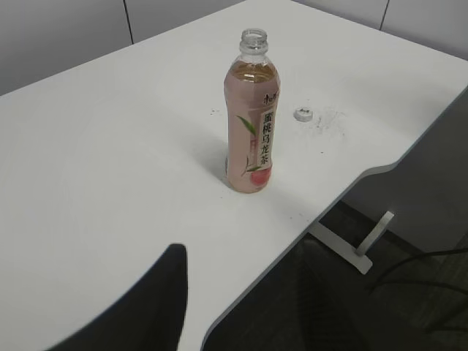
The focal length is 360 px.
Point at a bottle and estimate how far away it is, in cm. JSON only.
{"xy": [252, 80], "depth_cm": 37.5}
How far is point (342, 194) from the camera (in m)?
0.493
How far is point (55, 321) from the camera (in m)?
0.358
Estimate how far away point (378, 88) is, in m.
0.677
